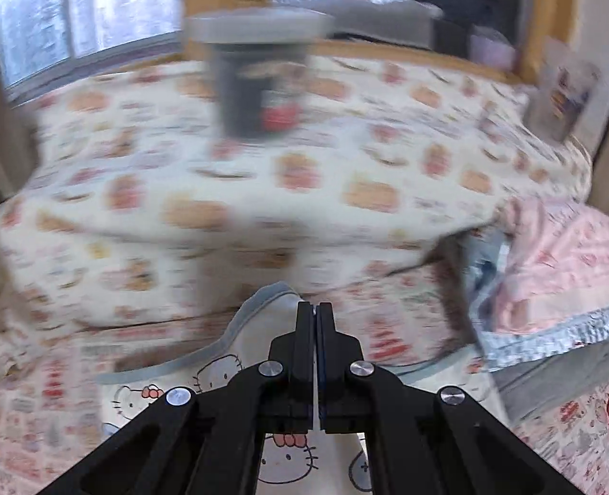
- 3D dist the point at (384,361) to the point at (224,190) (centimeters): 20.0
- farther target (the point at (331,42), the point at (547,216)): point at (331,42)
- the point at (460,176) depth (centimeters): 24.5
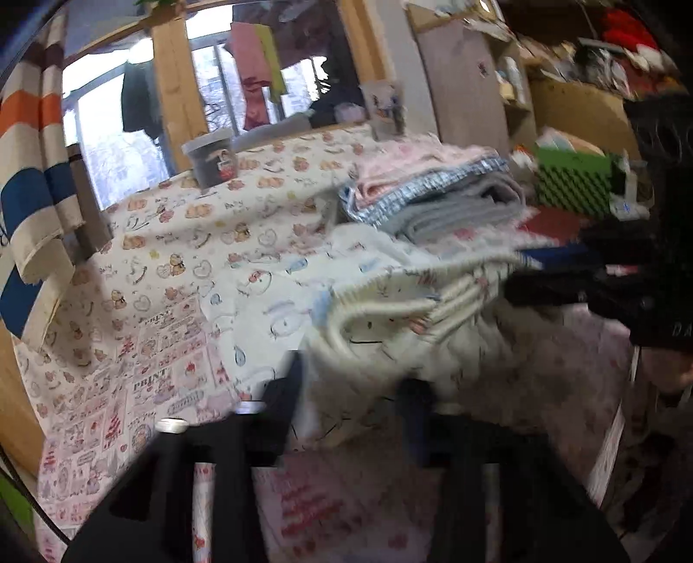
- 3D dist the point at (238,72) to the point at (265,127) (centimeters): 36.8
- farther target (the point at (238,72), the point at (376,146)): point at (238,72)
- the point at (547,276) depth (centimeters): 9.3
